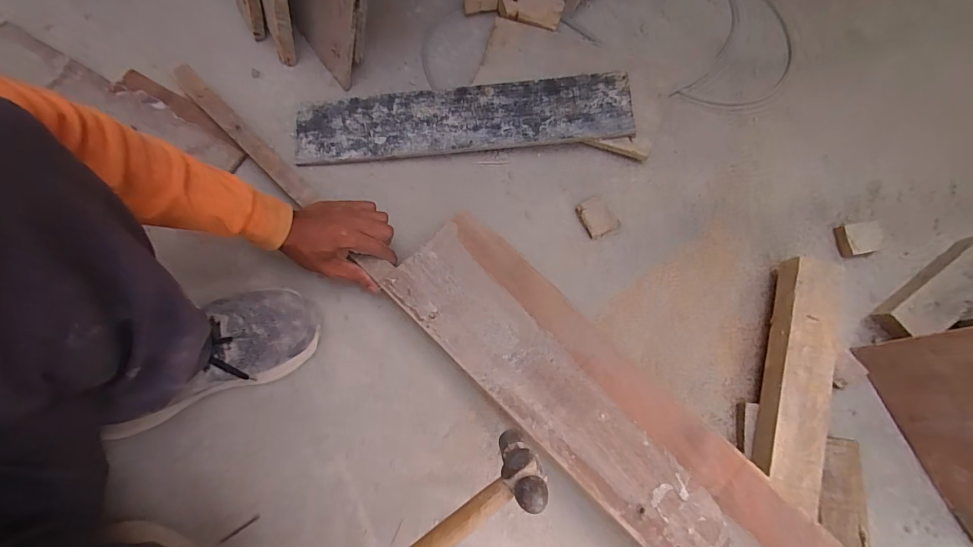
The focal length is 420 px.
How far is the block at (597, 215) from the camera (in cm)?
58.8
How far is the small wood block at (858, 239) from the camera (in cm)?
59.3
